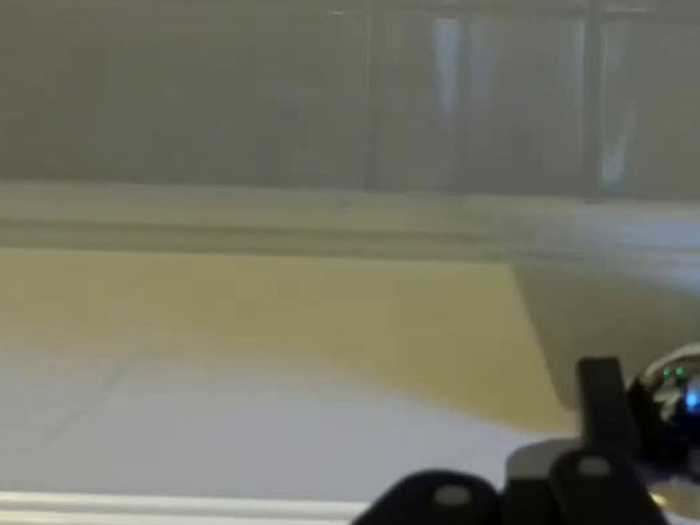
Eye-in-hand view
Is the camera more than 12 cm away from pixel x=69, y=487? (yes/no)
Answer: yes
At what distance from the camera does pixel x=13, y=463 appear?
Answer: around 20.5 cm
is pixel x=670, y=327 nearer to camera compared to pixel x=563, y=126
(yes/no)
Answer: yes
